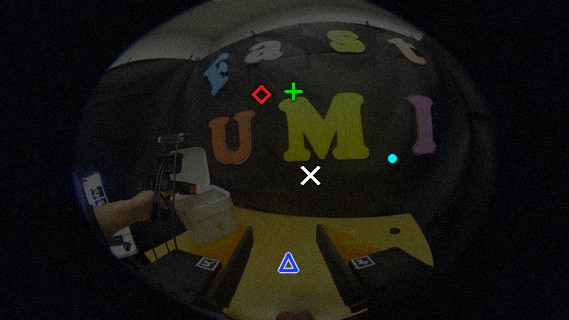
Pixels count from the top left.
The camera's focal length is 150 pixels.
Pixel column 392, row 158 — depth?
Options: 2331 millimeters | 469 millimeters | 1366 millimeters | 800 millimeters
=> 469 millimeters
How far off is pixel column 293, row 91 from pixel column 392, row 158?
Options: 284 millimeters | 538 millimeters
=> 538 millimeters
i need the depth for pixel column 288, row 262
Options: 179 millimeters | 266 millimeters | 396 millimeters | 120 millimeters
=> 396 millimeters
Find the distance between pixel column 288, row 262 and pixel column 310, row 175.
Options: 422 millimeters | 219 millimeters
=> 422 millimeters
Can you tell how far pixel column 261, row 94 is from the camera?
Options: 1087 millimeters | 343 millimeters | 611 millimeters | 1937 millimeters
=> 611 millimeters
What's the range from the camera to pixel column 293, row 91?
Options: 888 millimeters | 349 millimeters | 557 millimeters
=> 557 millimeters
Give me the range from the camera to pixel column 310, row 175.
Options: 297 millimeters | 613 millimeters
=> 613 millimeters
